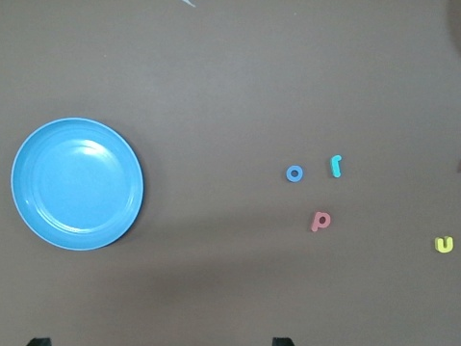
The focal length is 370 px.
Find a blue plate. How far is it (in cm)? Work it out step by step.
Location: (75, 183)
Opposite edges: (11, 184), (143, 184)
Size in pixels = 143 - 11 = 132 px
True size ≈ 19.9 cm
Depth = focal length · true size / size in pixels = 370 · 19.9 / 132 = 55.8 cm
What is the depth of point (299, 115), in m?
0.556
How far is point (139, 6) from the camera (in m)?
0.534
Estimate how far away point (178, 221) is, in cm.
58.3
